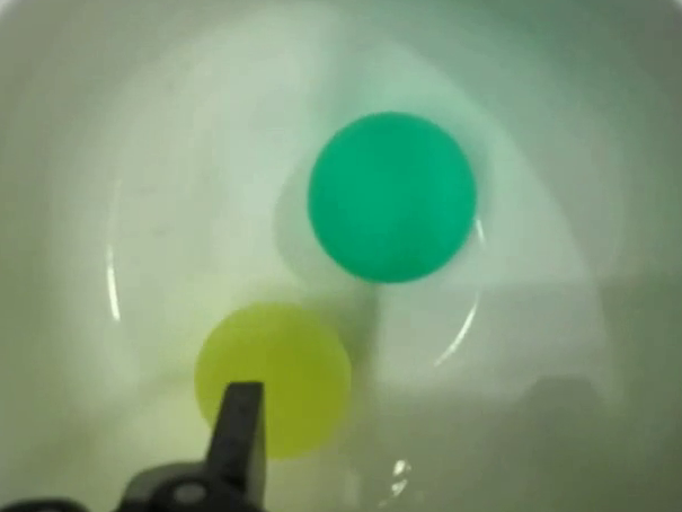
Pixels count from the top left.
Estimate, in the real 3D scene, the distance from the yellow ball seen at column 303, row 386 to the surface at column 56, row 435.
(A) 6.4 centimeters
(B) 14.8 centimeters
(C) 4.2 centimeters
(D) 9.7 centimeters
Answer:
A
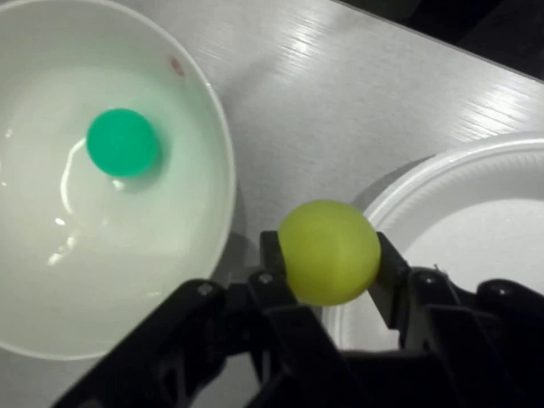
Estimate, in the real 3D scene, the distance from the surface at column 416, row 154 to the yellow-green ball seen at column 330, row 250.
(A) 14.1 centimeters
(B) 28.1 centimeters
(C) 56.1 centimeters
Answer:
A
